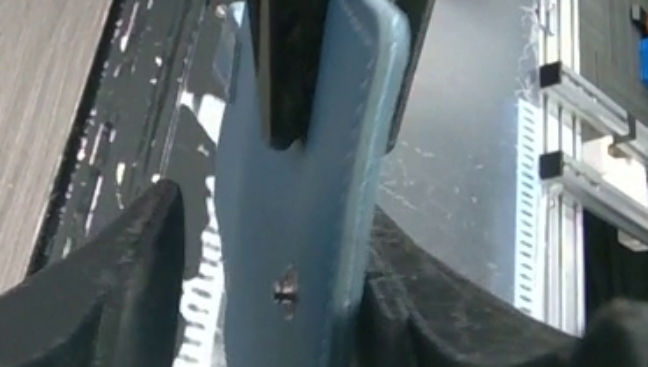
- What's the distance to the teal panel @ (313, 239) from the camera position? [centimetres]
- 11.3 cm
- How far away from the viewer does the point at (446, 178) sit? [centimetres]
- 73.0 cm
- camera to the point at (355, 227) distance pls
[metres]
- 0.101 m
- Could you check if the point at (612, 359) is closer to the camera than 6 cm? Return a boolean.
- true
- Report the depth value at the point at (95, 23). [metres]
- 0.496 m
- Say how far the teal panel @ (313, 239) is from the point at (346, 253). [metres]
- 0.011 m
